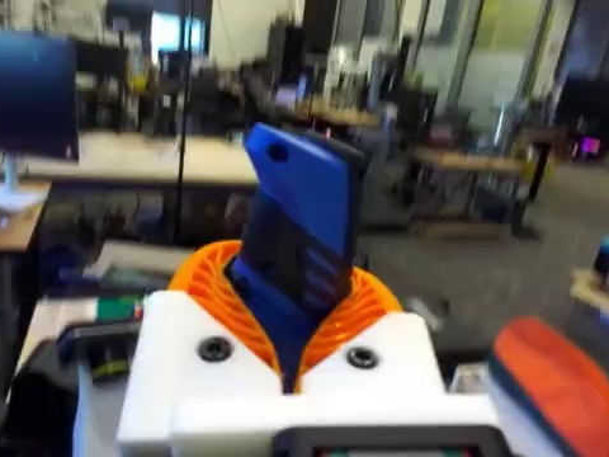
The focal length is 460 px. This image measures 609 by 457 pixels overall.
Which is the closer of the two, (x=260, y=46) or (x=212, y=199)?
(x=212, y=199)

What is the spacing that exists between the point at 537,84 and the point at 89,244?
521.8 centimetres

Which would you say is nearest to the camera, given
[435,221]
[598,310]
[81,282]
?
[81,282]

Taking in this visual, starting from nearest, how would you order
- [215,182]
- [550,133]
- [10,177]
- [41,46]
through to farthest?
[41,46], [10,177], [215,182], [550,133]

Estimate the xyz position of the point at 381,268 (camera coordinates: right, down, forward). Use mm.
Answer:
(583, 306, 3593)

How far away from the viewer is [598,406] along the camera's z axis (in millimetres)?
587

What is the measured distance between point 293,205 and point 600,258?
12.243ft

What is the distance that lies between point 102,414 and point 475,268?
3950mm

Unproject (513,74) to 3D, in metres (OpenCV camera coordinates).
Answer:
(2.420, -1.798, 5.499)

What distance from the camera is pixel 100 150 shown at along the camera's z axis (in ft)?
7.119

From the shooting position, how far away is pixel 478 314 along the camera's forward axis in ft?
10.363

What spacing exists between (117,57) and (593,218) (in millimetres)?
5626

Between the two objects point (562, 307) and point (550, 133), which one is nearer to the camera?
point (562, 307)

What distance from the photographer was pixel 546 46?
17.619ft

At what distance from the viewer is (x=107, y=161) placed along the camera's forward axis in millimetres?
2004

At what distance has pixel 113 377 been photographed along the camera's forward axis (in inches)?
10.45

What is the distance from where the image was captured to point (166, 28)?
340.8cm

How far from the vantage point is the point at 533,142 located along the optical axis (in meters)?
5.052

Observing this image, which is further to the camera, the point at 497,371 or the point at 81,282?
the point at 81,282

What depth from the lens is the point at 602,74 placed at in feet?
17.621

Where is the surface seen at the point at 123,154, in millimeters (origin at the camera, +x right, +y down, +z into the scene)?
(-870, -357, 2185)

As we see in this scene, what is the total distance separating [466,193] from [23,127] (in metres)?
4.342

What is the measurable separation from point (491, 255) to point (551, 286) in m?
0.555
